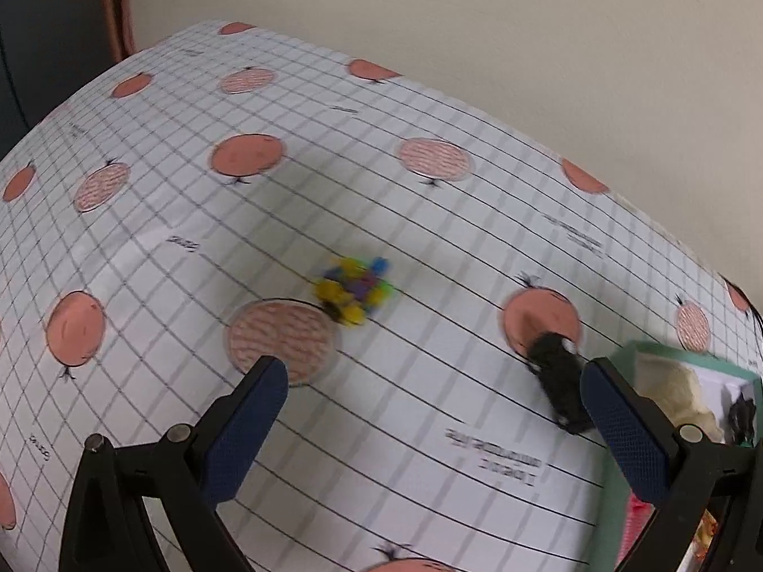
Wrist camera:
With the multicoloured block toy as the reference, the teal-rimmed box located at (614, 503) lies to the right in the picture.
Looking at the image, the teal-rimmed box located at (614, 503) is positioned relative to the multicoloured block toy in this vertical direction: down.
